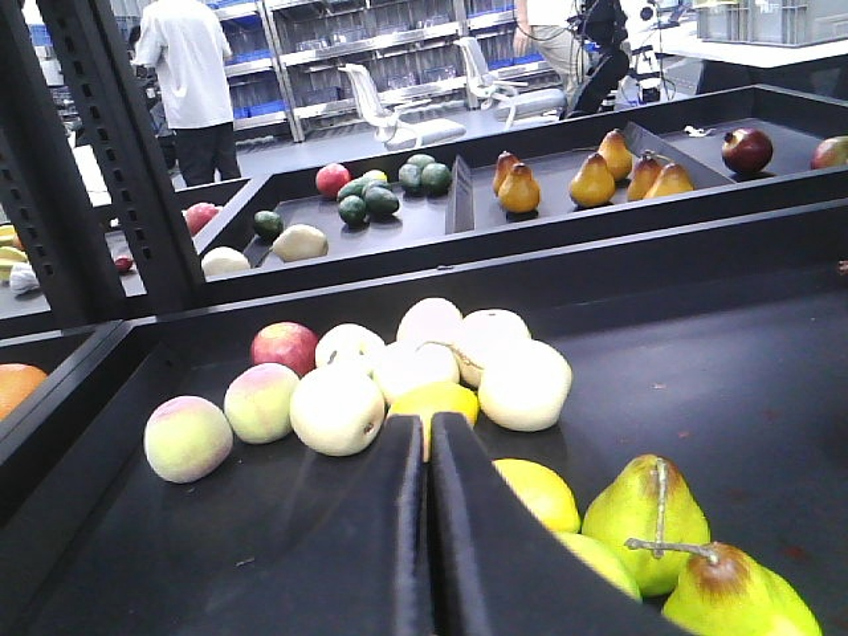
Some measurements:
Q1. What translation of the gripper, in its own frame, lands the fingertips on the yellow round fruit at column 543, row 490 in m?
A1. 0.085 to the right, 0.207 down and 0.261 forward

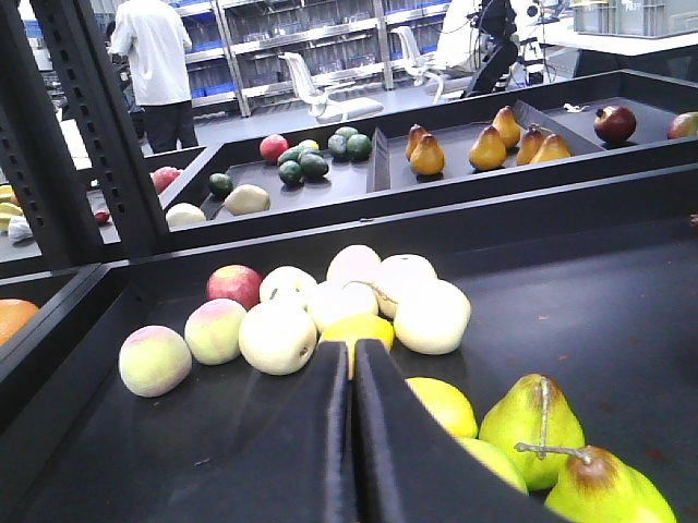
Q2. What translation of the gripper, in its own frame, lands the fingertips on the yellow round fruit at column 447, row 403 in m?
A2. 0.085 to the right, 0.207 down and 0.262 forward

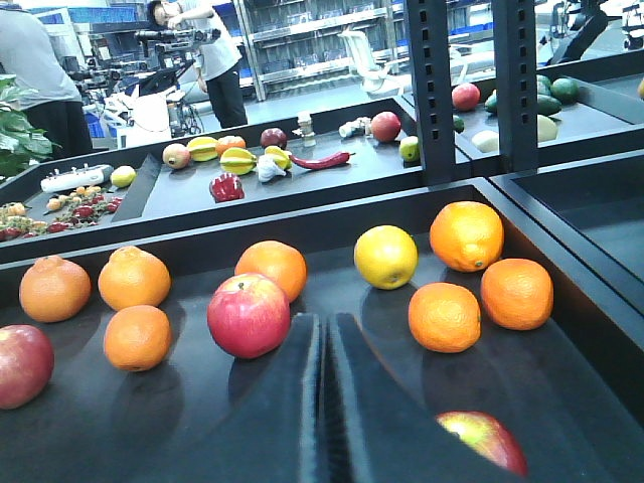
Q3. What translation of the gripper, in its own frame, lands the fingertips on the dark red apple at column 479, row 430 in m?
A3. 0.109 to the right, 0.178 down and 0.163 forward

